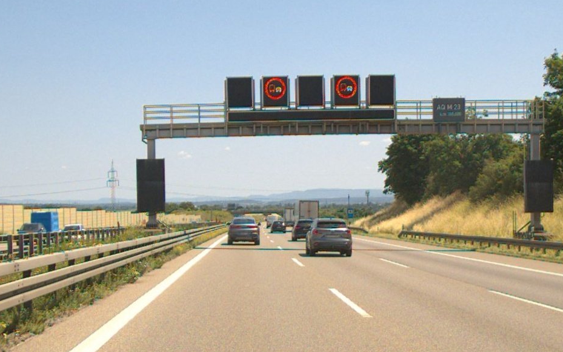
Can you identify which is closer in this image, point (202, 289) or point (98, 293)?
point (98, 293)

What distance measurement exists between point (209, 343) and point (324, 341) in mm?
1441

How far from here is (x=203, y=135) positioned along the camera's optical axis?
5313 centimetres

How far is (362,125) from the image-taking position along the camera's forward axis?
53445 mm

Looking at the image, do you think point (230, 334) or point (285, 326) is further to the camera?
point (285, 326)

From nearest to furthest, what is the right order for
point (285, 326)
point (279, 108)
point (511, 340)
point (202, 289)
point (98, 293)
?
point (511, 340) < point (285, 326) < point (98, 293) < point (202, 289) < point (279, 108)

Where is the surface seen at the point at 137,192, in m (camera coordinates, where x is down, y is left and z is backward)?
(0.84, 7.75, -52.51)

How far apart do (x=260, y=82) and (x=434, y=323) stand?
3855 centimetres

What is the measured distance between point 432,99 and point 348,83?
4.68 meters

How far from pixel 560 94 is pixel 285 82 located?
33.3 meters

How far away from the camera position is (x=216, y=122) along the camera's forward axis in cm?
5316

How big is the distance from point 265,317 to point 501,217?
54535mm

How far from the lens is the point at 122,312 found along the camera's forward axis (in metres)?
15.6

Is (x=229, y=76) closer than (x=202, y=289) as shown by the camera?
No

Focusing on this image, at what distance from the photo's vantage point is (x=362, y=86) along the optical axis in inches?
2082

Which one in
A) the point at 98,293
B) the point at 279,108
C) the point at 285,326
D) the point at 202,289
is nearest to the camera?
the point at 285,326

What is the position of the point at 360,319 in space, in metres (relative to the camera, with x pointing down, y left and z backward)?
(2.10, -1.22, -15.00)

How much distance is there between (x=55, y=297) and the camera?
16157 millimetres

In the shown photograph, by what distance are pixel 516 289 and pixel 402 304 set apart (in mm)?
5082

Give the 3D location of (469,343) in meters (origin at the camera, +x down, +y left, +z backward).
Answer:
(2.00, -2.34, -12.18)

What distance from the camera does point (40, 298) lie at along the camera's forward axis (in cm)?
1534

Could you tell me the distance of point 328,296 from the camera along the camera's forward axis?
19.2 m

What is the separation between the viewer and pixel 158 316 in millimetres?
15054
